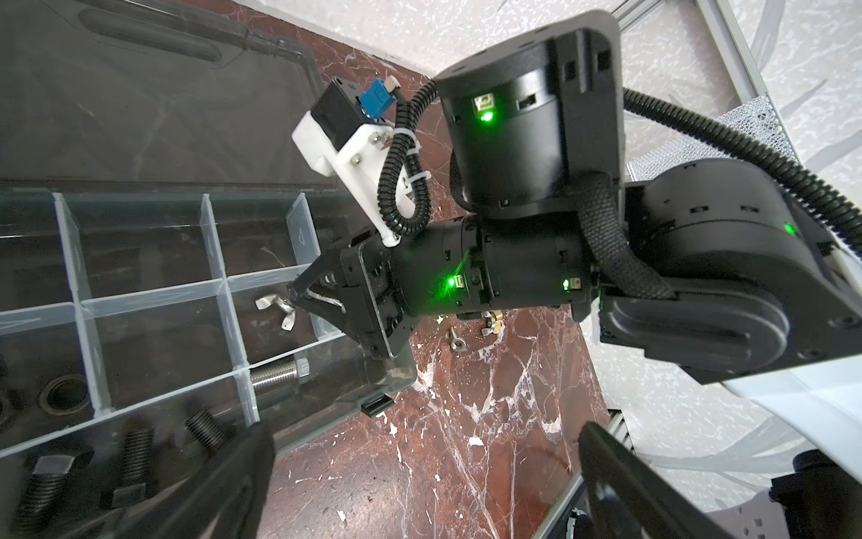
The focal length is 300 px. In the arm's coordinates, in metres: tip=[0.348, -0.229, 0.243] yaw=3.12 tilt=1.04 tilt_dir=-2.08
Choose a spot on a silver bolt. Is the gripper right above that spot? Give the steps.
Silver bolt: pixel (277, 373)
Where the gripper would land: (256, 421)
Gap right in the image: about 0.005 m
Gap up in the image: about 0.034 m
Image right, in the arm's axes = (cos(yaw), sin(yaw)) = (cos(3.12), sin(3.12)) = (-1.000, 0.022)
Image up, in the arm's axes = (-sin(yaw), cos(yaw)) = (-0.022, -1.000)
Move = gap right * image right + gap up * image up = 0.005 * (-1.000, 0.022) + 0.034 * (-0.022, -1.000) = (-0.006, -0.034) m
Target = tip + move = (0.348, -0.229) + (-0.006, -0.034) = (0.342, -0.263) m
Length of the move = sqrt((-0.006)^2 + (-0.034)^2) = 0.035 m
Lined up (within 0.02 m)? 0.035 >= 0.02, so no
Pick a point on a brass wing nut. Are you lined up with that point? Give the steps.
Brass wing nut: pixel (496, 324)
Where the gripper would land: (256, 421)
Gap right in the image: about 0.317 m
Gap up in the image: about 0.121 m
Image right, in the arm's axes = (cos(yaw), sin(yaw)) = (cos(3.12), sin(3.12)) = (-1.000, 0.022)
Image up, in the arm's axes = (-sin(yaw), cos(yaw)) = (-0.022, -1.000)
Move = gap right * image right + gap up * image up = 0.317 * (-1.000, 0.022) + 0.121 * (-0.022, -1.000) = (-0.320, -0.114) m
Target = tip + move = (0.348, -0.229) + (-0.320, -0.114) = (0.028, -0.343) m
Length of the move = sqrt((-0.320)^2 + (-0.114)^2) = 0.340 m
Lined up (within 0.02 m)? 0.340 >= 0.02, so no
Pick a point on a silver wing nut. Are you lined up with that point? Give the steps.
Silver wing nut: pixel (288, 318)
Where the gripper would land: (256, 421)
Gap right in the image: about 0.008 m
Gap up in the image: about 0.082 m
Image right, in the arm's axes = (cos(yaw), sin(yaw)) = (cos(3.12), sin(3.12)) = (-1.000, 0.022)
Image up, in the arm's axes = (-sin(yaw), cos(yaw)) = (-0.022, -1.000)
Move = gap right * image right + gap up * image up = 0.008 * (-1.000, 0.022) + 0.082 * (-0.022, -1.000) = (-0.010, -0.082) m
Target = tip + move = (0.348, -0.229) + (-0.010, -0.082) = (0.338, -0.311) m
Length of the move = sqrt((-0.010)^2 + (-0.082)^2) = 0.083 m
Lined up (within 0.02 m)? 0.083 >= 0.02, so no
